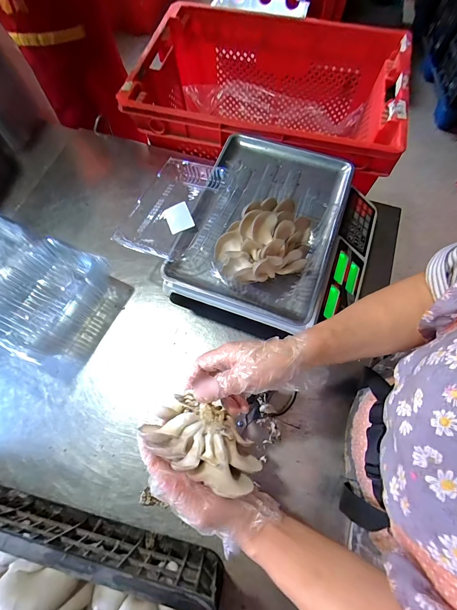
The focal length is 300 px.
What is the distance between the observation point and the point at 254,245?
0.42 m

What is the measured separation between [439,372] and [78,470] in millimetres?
504

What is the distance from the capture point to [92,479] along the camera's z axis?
46.8 cm

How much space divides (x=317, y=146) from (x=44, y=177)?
0.61 metres

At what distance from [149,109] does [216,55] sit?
15.86 inches

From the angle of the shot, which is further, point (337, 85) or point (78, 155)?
point (337, 85)

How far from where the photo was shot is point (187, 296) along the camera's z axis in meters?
0.52

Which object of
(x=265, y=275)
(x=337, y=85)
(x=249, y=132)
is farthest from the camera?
(x=337, y=85)

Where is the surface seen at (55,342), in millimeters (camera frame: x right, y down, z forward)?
(-303, 66, 534)

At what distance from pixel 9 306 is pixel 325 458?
57.8cm

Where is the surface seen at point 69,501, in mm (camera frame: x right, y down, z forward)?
(-241, 298, 461)

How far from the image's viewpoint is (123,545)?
0.40 meters

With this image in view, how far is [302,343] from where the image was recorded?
12.83 inches

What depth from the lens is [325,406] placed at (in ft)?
1.68

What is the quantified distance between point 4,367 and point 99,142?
1.788 ft

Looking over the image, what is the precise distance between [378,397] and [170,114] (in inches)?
25.78

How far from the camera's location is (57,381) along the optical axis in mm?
520

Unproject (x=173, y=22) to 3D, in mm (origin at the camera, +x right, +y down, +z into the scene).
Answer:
(-144, -739, 797)

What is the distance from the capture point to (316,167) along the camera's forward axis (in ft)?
1.79

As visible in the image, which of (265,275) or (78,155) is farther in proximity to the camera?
(78,155)

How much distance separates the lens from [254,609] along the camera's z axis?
1.348ft

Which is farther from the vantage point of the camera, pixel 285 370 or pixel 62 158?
pixel 62 158

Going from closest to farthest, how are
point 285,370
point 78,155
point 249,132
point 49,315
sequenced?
point 285,370
point 49,315
point 249,132
point 78,155
